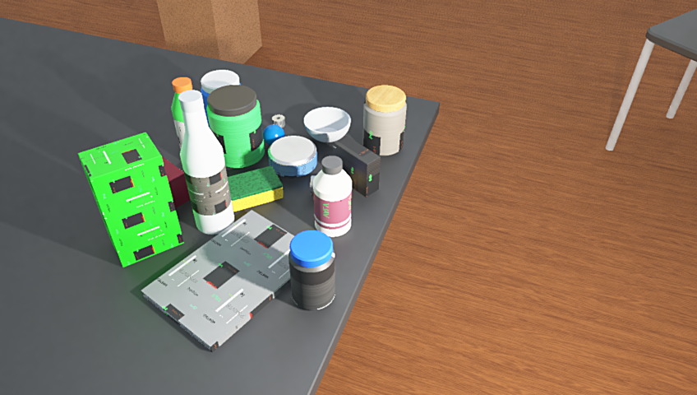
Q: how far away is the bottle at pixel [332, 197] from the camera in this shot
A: About 33.1 in.
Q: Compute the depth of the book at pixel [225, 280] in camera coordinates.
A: About 31.9 in.
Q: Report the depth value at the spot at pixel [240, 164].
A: About 39.6 in.
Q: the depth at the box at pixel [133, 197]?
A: About 30.8 in.
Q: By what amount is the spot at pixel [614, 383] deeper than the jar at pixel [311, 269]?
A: About 26.3 in.
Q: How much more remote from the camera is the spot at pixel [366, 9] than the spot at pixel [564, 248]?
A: About 50.6 in.
